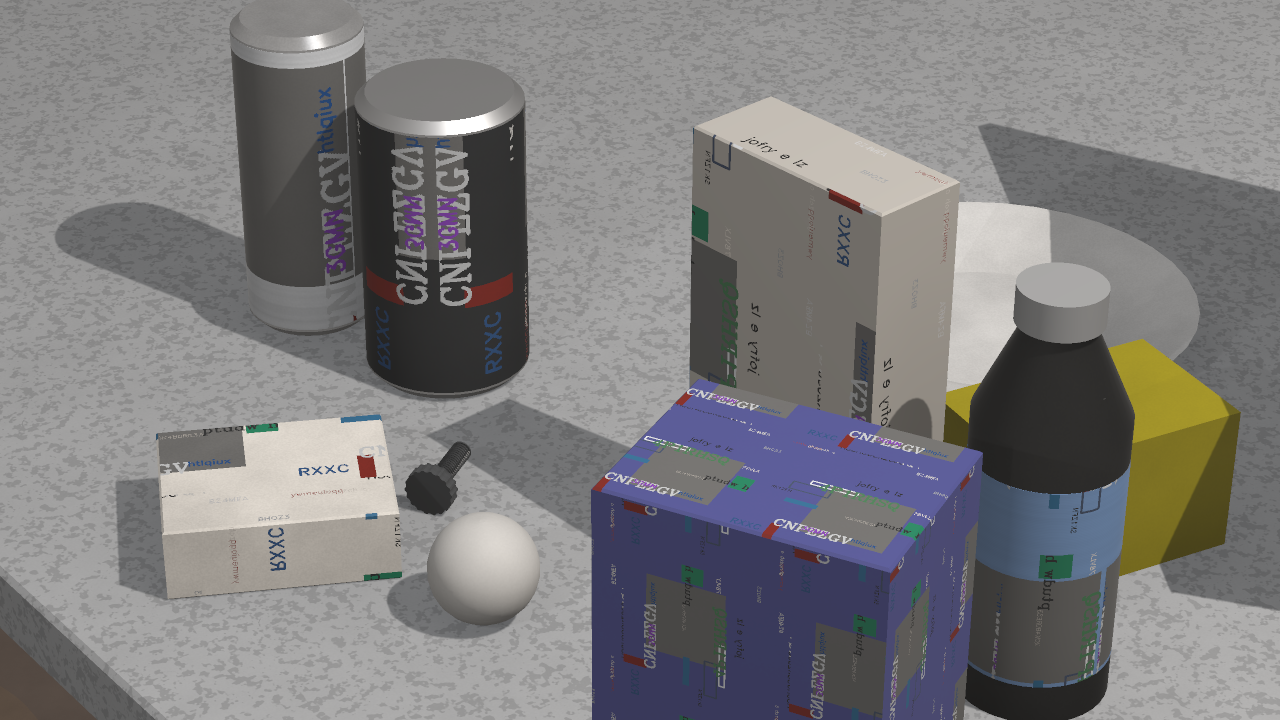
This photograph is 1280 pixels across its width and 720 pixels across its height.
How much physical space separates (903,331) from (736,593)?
201 mm

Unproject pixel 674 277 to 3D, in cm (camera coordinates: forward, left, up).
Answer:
(126.8, -1.5, 3.5)

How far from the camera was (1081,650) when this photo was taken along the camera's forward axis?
98.5 cm

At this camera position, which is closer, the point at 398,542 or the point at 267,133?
the point at 398,542

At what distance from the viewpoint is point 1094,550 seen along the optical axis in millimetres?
966

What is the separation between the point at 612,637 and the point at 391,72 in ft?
1.255

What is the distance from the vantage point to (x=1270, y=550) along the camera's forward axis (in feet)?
3.568

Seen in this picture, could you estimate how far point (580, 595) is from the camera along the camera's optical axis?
1.061 meters

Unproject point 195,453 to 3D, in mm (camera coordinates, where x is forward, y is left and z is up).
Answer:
(1088, 164, -34)

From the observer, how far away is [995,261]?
126.8 cm

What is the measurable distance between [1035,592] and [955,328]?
0.878 feet

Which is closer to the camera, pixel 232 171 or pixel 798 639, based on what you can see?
pixel 798 639

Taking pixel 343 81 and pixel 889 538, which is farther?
pixel 343 81

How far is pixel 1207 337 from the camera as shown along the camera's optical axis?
1225mm

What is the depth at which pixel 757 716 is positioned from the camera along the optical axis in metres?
0.825

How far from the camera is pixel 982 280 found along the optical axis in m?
1.258

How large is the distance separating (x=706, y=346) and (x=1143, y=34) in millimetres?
526
